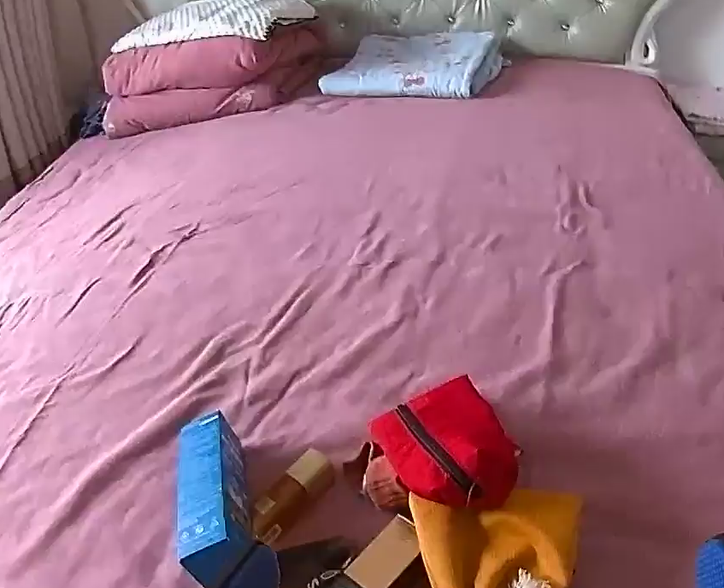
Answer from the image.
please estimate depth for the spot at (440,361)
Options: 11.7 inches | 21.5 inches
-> 21.5 inches
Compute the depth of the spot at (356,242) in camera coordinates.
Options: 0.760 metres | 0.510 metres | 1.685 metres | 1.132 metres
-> 0.760 metres
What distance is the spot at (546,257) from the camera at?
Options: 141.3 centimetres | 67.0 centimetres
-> 67.0 centimetres
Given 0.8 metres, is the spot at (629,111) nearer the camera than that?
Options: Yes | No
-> No
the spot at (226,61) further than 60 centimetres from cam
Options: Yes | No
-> Yes
